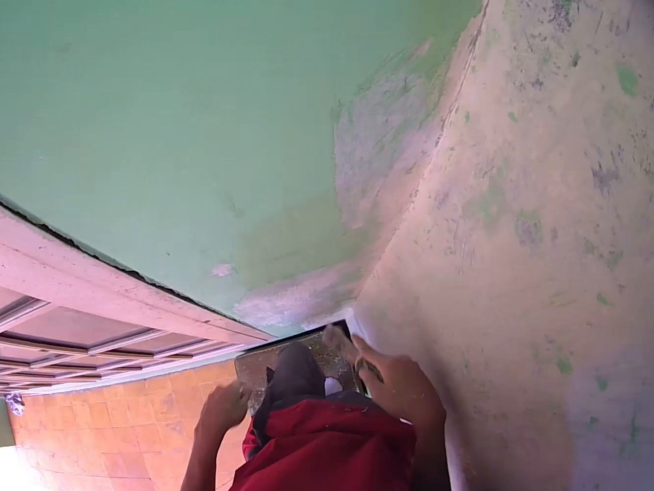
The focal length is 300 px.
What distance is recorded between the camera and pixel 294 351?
0.842m

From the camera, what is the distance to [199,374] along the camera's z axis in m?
1.530

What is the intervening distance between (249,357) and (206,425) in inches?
38.70

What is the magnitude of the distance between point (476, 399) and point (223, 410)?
1.181 ft

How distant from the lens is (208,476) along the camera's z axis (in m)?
0.324

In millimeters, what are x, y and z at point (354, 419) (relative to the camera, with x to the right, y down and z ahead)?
(57, 295, 453)

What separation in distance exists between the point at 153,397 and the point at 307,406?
1.498 meters

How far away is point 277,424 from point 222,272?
301mm

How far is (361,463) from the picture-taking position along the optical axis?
1.019 feet

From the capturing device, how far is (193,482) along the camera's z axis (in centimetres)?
30.5

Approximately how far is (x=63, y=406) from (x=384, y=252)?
7.721 ft

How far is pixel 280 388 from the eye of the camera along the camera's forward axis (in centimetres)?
60.4

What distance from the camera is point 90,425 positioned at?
1257mm

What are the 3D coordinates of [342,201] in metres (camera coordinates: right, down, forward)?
(0.015, -0.043, 0.289)

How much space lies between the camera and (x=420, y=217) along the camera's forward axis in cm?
33.4

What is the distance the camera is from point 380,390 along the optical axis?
14.30 inches

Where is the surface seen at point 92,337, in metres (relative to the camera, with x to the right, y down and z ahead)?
(-0.487, 0.193, 0.465)
